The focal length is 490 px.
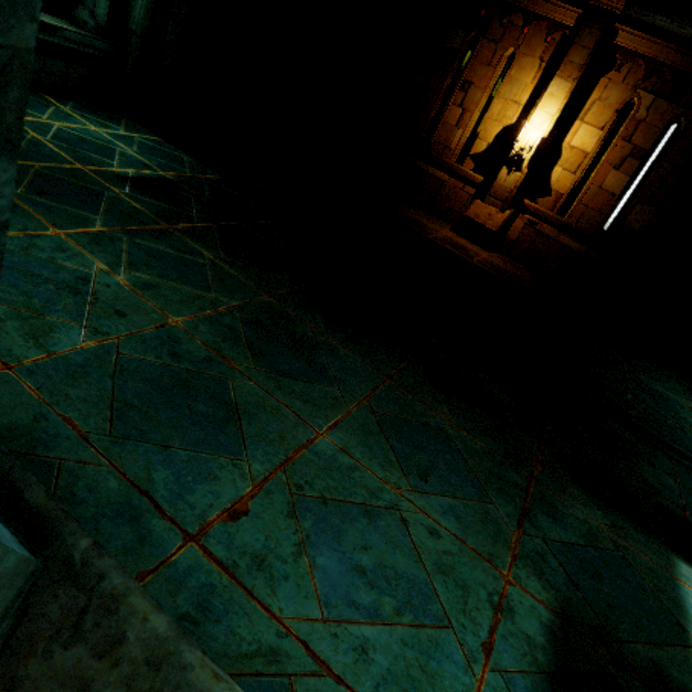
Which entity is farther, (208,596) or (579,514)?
(579,514)

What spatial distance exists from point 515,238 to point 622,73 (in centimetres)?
384

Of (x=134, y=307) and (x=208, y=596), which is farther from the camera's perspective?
(x=134, y=307)

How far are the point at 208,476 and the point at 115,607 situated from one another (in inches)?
63.4

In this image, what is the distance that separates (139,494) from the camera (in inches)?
88.2

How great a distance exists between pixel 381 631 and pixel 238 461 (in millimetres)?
1054

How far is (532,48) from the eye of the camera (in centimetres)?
997

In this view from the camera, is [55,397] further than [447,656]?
Yes

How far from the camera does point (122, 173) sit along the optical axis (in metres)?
5.45

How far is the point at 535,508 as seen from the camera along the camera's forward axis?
3400 mm

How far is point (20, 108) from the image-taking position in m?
0.41

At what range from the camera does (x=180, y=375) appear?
3010mm

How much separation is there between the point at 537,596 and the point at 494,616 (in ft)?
1.23

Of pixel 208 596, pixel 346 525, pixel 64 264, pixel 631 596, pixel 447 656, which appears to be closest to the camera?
pixel 208 596

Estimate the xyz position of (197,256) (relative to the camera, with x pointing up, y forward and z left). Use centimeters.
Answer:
(83, 446, 136)

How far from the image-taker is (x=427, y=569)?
2568 millimetres

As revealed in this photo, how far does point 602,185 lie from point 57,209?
10218 millimetres

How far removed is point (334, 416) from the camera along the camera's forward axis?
331 centimetres

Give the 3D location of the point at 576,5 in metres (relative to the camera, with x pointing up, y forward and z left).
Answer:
(6.83, 9.17, -4.63)

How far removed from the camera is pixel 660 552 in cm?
358

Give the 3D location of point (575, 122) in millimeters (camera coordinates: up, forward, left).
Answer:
(4800, 10000, -4921)

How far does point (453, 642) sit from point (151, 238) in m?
3.83

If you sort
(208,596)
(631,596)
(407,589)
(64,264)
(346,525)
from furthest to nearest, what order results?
(64,264) > (631,596) > (346,525) > (407,589) > (208,596)
